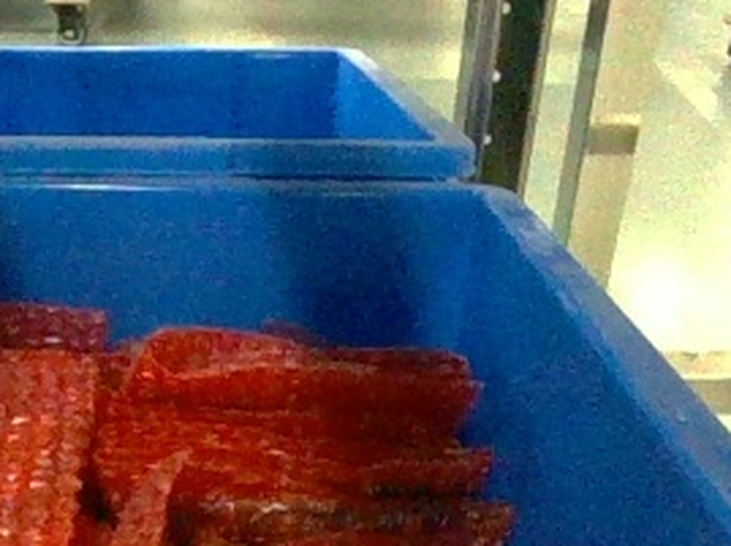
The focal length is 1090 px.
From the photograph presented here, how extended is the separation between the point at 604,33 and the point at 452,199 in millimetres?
305

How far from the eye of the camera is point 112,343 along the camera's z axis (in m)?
0.505

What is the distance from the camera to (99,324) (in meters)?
0.464

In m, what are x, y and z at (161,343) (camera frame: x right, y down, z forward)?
(-0.078, 0.027, 0.411)

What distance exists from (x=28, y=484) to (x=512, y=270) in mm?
196

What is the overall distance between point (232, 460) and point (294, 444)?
0.026 meters

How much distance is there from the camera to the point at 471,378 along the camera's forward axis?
17.35 inches

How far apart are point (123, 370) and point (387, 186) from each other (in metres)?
0.157

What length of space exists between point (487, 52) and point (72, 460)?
497 mm

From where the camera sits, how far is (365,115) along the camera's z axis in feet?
2.568

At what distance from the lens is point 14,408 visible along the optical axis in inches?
15.48

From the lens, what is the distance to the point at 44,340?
45.4 cm

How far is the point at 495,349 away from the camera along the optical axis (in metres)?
0.432

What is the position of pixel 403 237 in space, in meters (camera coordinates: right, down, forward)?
(0.016, -0.016, 0.511)

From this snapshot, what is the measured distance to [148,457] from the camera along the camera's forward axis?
15.37 inches

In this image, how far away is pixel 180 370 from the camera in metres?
0.413

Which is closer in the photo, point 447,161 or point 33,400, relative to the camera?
point 33,400

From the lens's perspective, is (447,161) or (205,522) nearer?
(205,522)

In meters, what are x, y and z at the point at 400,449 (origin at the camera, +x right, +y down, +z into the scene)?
(0.013, 0.068, 0.419)

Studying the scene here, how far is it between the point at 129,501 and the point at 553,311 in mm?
155
